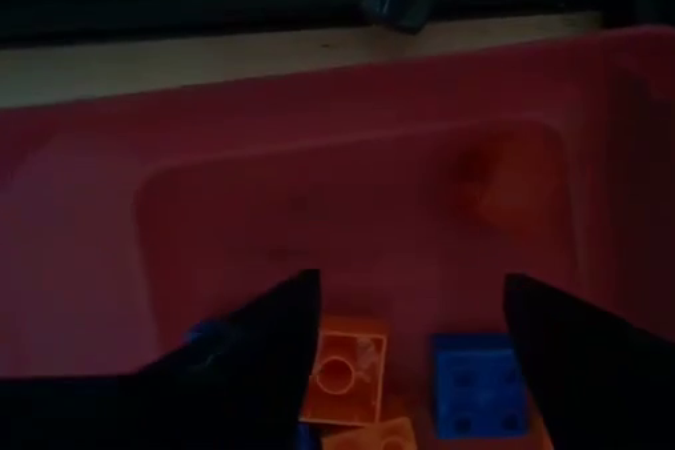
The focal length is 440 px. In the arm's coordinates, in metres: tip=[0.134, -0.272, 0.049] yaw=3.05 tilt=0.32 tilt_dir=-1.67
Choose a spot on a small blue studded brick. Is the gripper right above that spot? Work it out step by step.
Small blue studded brick: at (481, 389)
Going straight down, the gripper lands at: (404, 254)
Error right in the image ~ 0.026 m
Error up in the image ~ -0.046 m
Image right, in the arm's axes = (cos(yaw), sin(yaw)) = (cos(3.05), sin(3.05)) = (-0.996, 0.091)
Image up, in the arm's axes = (-sin(yaw), cos(yaw)) = (-0.091, -0.996)
Move = error right * image right + error up * image up = 0.026 * (-0.996, 0.091) + (-0.046) * (-0.091, -0.996) = (-0.022, 0.048) m
New position = tip + move = (0.134, -0.272) + (-0.022, 0.048) = (0.112, -0.224) m
Length of the move = sqrt((-0.022)**2 + 0.048**2) = 0.053 m
Lined up (within 0.02 m)? 0.053 >= 0.02, so no
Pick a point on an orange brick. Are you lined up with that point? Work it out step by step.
Orange brick: at (344, 384)
Going straight down, the gripper lands at: (404, 254)
Error right in the image ~ -0.021 m
Error up in the image ~ -0.040 m
Image right, in the arm's axes = (cos(yaw), sin(yaw)) = (cos(3.05), sin(3.05)) = (-0.996, 0.091)
Image up, in the arm's axes = (-sin(yaw), cos(yaw)) = (-0.091, -0.996)
Move = error right * image right + error up * image up = -0.021 * (-0.996, 0.091) + (-0.040) * (-0.091, -0.996) = (0.025, 0.038) m
New position = tip + move = (0.134, -0.272) + (0.025, 0.038) = (0.159, -0.234) m
Length of the move = sqrt(0.025**2 + 0.038**2) = 0.045 m
Lined up (within 0.02 m)? 0.045 >= 0.02, so no
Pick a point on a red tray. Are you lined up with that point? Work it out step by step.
Red tray: at (140, 204)
Going straight down, the gripper lands at: (404, 254)
Error right in the image ~ -0.101 m
Error up in the image ~ 0.020 m
Image right, in the arm's axes = (cos(yaw), sin(yaw)) = (cos(3.05), sin(3.05)) = (-0.996, 0.091)
Image up, in the arm's axes = (-sin(yaw), cos(yaw)) = (-0.091, -0.996)
Move = error right * image right + error up * image up = -0.101 * (-0.996, 0.091) + 0.020 * (-0.091, -0.996) = (0.099, -0.029) m
New position = tip + move = (0.134, -0.272) + (0.099, -0.029) = (0.233, -0.301) m
Length of the move = sqrt(0.099**2 + (-0.029)**2) = 0.103 m
Lined up (within 0.02 m)? 0.103 >= 0.02, so no
